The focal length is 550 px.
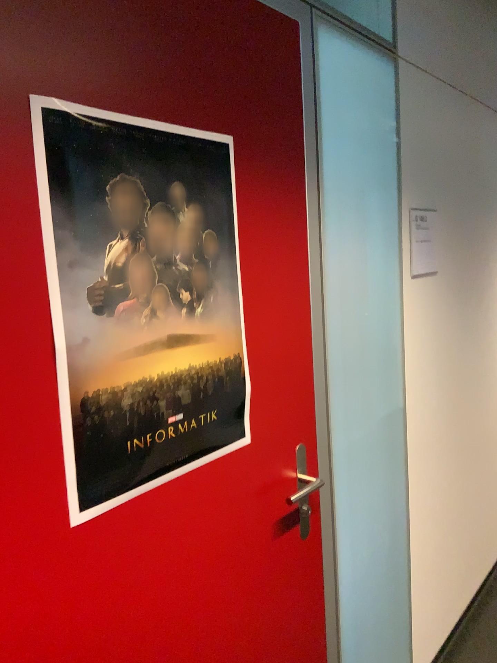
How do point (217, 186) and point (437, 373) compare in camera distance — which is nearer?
point (217, 186)

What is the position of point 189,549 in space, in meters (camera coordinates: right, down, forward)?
(-0.11, 0.42, 1.03)

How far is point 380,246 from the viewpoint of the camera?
164 cm

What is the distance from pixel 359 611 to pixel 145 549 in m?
0.95

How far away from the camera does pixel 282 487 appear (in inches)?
50.2

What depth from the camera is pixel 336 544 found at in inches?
57.4

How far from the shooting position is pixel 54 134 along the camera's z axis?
782 millimetres

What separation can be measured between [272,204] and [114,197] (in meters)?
0.43

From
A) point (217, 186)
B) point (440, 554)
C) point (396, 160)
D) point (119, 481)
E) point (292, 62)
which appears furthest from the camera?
point (440, 554)

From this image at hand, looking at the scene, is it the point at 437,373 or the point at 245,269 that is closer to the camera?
the point at 245,269

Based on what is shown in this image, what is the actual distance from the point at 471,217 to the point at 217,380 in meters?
1.54

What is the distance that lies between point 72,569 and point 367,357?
3.35ft

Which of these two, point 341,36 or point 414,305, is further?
point 414,305

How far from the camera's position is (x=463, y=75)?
2.12 metres

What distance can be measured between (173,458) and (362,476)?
0.79m

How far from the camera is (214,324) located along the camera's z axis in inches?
41.5

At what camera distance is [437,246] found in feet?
6.80

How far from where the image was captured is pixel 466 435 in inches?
87.4

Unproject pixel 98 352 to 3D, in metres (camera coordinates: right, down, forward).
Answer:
(-0.23, 0.04, 0.85)

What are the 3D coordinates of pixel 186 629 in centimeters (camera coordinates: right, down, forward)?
(-11, 57, 104)

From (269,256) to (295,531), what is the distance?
65 cm

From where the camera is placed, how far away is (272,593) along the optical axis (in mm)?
1246

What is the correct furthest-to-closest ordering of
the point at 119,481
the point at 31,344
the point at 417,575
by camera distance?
the point at 417,575 > the point at 119,481 > the point at 31,344
